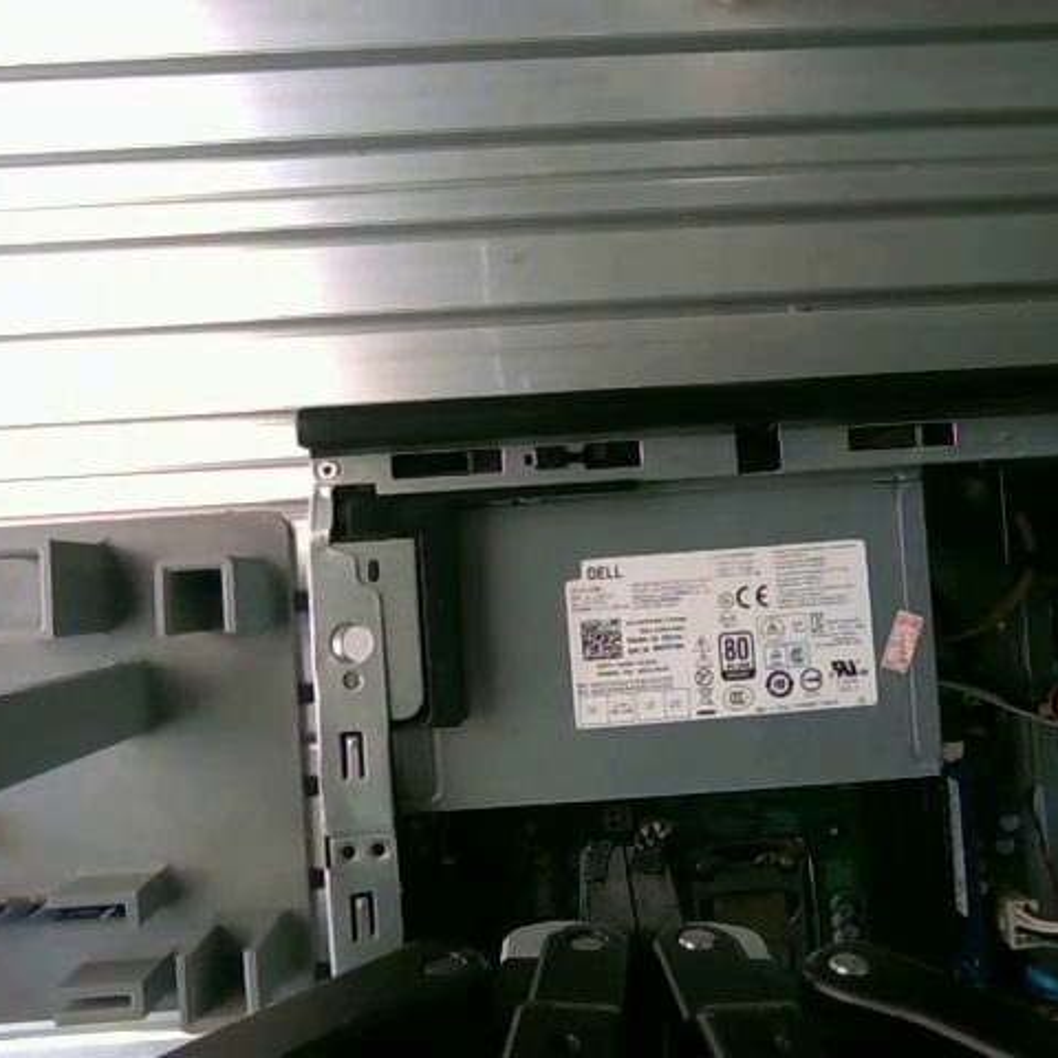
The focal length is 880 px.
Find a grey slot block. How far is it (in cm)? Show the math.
Position in the image: (76, 571)
Opposite edges: (35, 550), (42, 640)
Apparent span = sqrt((42 - 35)^2 + (640 - 550)^2) = 90 px
True span: about 3.5 cm
Distance = focal length * true span / apparent span = 880 * 3.5 / 90 = 34.2 cm
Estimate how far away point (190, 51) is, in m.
0.38
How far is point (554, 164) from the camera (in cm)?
38.4
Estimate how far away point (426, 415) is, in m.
0.21
